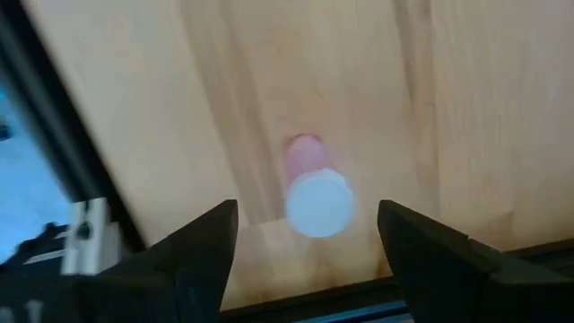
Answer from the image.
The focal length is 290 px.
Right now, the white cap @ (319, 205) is 0.002 meters from the gripper tips.
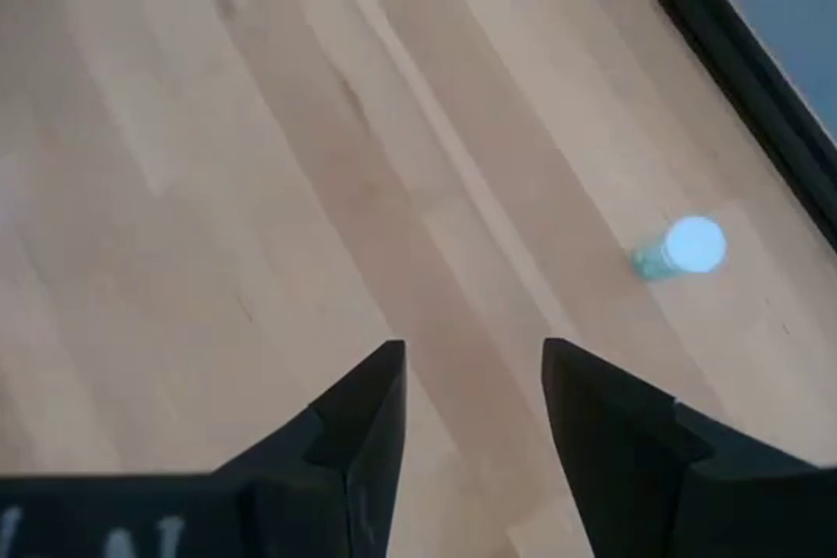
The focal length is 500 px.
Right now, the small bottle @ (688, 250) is 0.162 meters from the gripper tips.
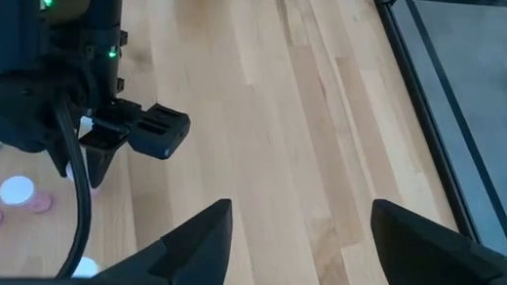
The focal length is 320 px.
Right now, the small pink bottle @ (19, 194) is 0.299 meters from the gripper tips.
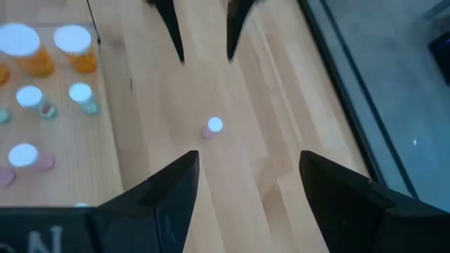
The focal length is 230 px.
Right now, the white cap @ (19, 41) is 0.359 meters from the gripper tips.
